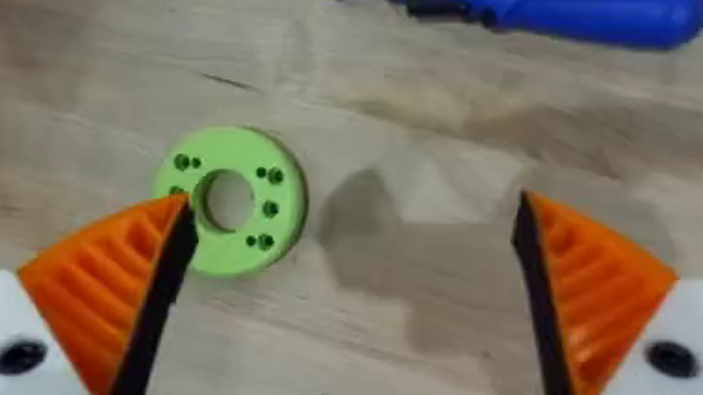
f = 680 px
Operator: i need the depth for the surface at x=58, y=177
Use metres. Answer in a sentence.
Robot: The camera sees the surface at x=58, y=177 at a depth of 0.432 metres.
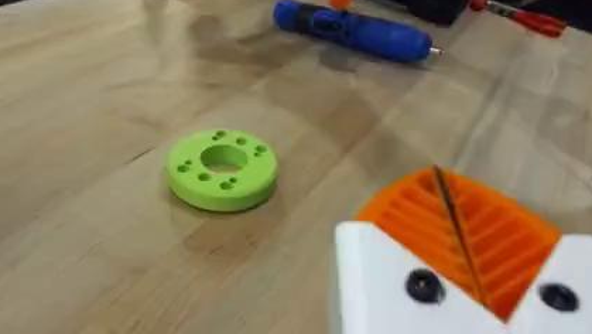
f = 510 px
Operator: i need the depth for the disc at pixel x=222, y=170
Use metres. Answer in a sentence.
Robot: The camera sees the disc at pixel x=222, y=170 at a depth of 0.432 metres.
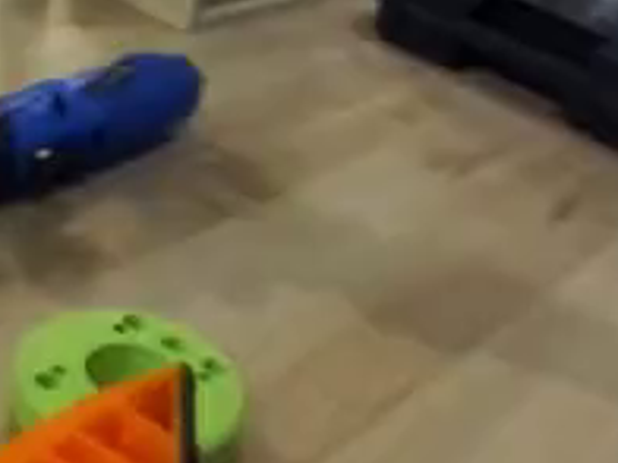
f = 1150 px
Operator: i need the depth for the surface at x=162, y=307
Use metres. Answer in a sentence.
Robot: The camera sees the surface at x=162, y=307 at a depth of 0.507 metres.
